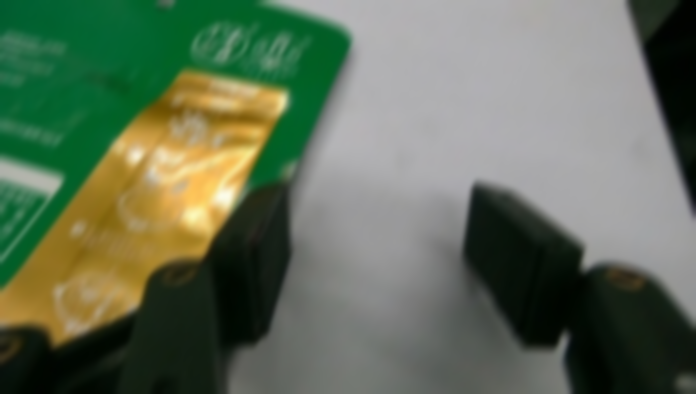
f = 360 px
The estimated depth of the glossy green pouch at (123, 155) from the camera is 0.107 meters.
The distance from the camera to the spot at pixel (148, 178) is 0.104 meters.
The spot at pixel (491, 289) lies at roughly 0.083 meters from the camera.
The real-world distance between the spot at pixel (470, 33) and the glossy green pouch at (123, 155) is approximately 0.152 meters.
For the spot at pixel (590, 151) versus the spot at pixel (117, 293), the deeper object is the spot at pixel (590, 151).
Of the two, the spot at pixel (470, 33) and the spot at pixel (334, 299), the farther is the spot at pixel (470, 33).
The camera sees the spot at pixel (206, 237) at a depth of 0.099 meters.
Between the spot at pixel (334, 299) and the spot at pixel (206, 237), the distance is 0.040 meters.
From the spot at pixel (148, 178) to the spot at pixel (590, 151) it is 0.153 meters.
